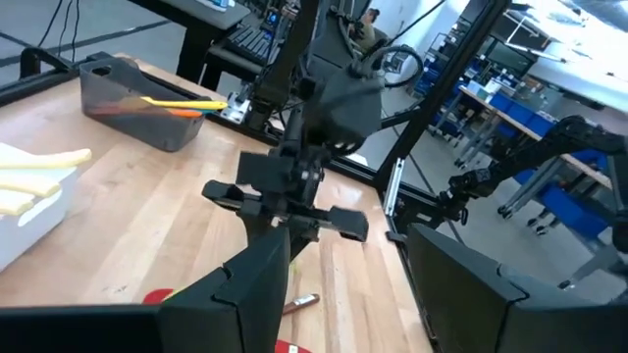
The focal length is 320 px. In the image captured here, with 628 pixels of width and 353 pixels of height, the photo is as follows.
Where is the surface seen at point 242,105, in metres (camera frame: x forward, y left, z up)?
(0.820, 0.190, 0.192)

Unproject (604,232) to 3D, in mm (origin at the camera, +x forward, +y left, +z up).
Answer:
(2665, -2447, -451)

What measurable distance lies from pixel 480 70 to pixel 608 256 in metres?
3.545

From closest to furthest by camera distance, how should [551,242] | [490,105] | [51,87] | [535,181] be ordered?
[51,87], [535,181], [551,242], [490,105]

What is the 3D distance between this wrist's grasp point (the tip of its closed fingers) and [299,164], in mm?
181

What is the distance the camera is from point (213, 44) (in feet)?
3.245

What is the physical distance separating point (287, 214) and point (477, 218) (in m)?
3.387

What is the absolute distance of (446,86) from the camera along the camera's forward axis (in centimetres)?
71.5

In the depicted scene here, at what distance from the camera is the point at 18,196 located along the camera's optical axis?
274 millimetres

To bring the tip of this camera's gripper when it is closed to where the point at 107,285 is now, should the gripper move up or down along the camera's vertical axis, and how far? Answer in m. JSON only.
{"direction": "down", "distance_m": 0.094}

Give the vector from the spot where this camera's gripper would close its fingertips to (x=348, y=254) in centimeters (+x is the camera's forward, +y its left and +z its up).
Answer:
(45.7, -4.8, -11.4)

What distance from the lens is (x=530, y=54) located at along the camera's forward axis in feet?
15.860

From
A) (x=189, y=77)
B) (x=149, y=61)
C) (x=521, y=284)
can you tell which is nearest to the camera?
(x=521, y=284)

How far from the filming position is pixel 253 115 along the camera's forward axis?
2.466ft

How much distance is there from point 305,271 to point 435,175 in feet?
11.960

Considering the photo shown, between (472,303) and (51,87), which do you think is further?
(51,87)

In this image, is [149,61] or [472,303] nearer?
[472,303]

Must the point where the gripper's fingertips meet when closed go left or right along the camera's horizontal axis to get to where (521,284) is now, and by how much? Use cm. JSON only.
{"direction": "right", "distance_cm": 3.1}

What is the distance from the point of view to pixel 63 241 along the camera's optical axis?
35.2 cm

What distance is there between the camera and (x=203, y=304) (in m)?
0.057

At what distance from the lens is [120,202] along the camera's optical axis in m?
0.432

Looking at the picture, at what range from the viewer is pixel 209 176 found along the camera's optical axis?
56.7cm

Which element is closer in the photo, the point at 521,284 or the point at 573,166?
the point at 521,284

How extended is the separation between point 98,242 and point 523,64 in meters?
5.995

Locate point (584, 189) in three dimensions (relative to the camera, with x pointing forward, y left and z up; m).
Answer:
(3.028, -2.583, -0.097)

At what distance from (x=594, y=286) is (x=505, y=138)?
1.916 metres

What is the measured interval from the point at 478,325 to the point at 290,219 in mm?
245
